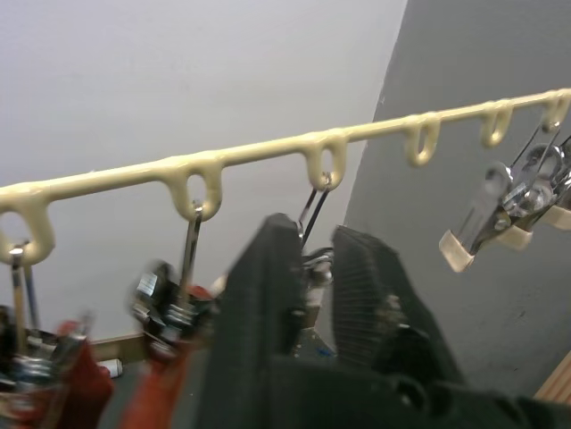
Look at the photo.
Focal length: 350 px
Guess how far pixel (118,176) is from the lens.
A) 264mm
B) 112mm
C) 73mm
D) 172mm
B
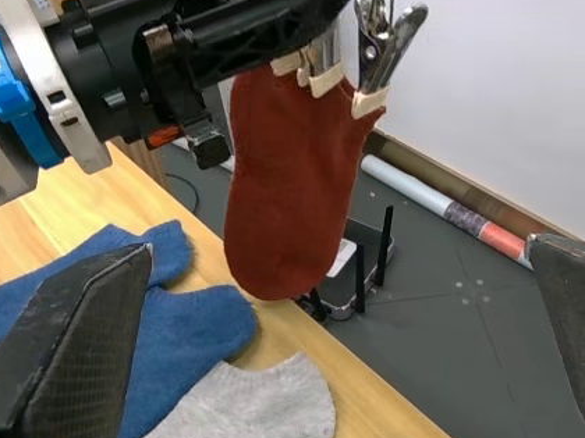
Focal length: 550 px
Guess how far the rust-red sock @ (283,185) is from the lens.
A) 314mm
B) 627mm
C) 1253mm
A
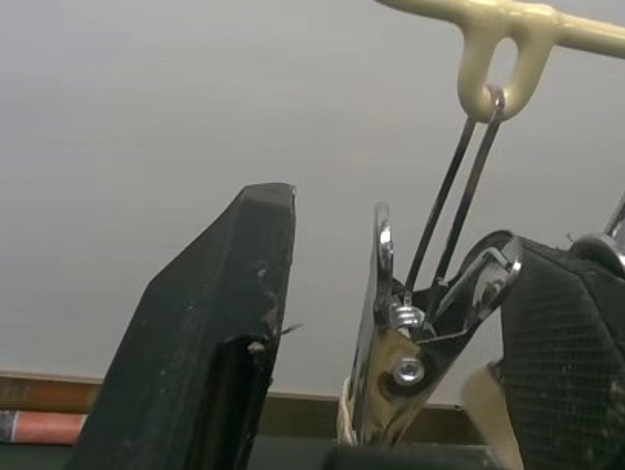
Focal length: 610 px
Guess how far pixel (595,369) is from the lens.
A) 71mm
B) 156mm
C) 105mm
A
